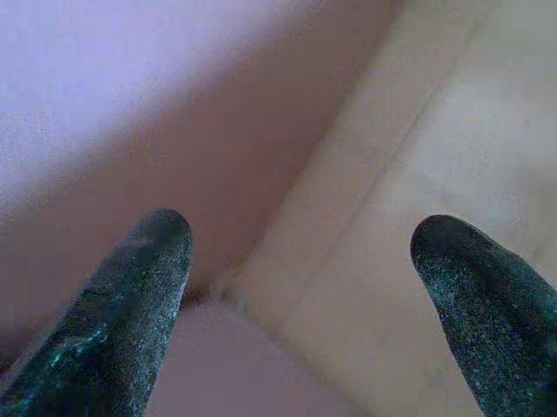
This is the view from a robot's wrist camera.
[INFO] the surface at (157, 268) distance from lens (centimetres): 7.3
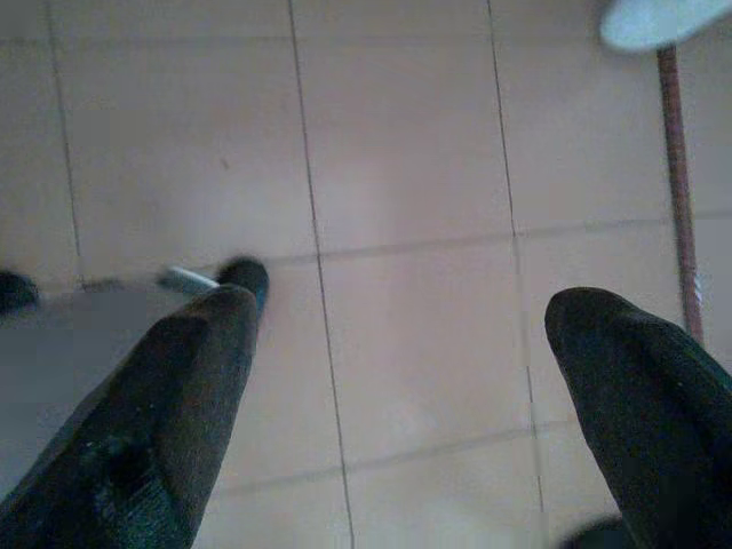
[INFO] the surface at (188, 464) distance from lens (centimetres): 6.7
